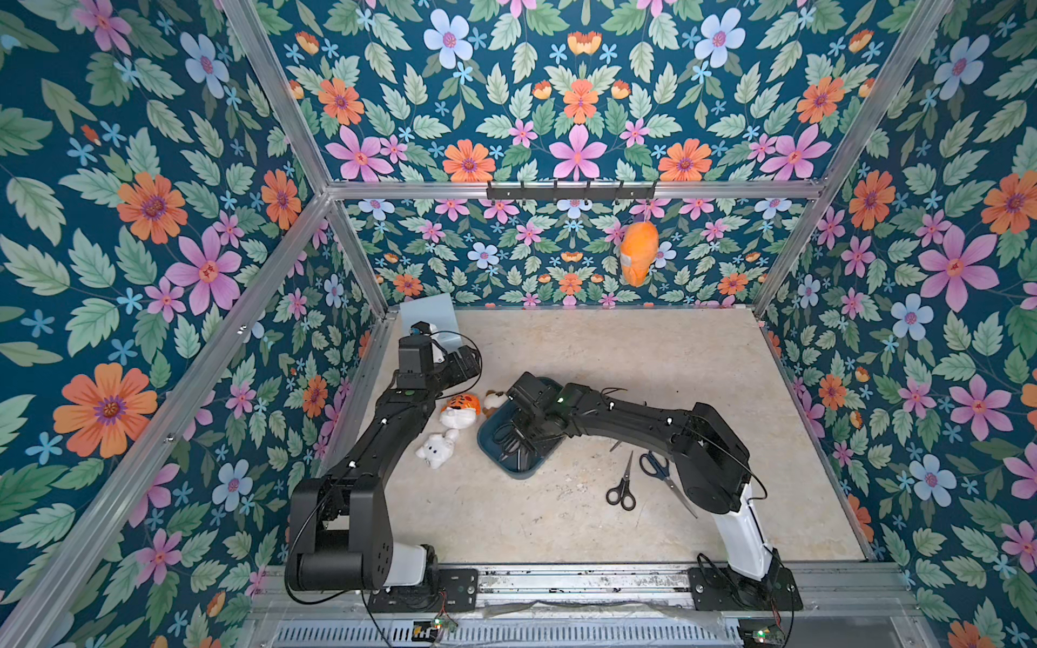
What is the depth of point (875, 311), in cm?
83.3
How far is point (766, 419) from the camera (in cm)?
99.2
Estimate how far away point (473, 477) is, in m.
0.90
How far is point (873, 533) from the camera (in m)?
0.84
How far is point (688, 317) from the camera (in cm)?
122.4
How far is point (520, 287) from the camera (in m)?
1.22
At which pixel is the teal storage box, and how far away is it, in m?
(494, 422), 0.919 m
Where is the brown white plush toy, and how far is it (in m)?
(494, 400), 0.989 m
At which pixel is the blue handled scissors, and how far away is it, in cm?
(657, 463), 90.8 cm
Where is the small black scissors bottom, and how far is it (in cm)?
(623, 494), 86.6 cm
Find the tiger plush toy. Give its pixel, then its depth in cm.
(462, 411), 94.0 cm
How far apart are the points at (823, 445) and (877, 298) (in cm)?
38.3
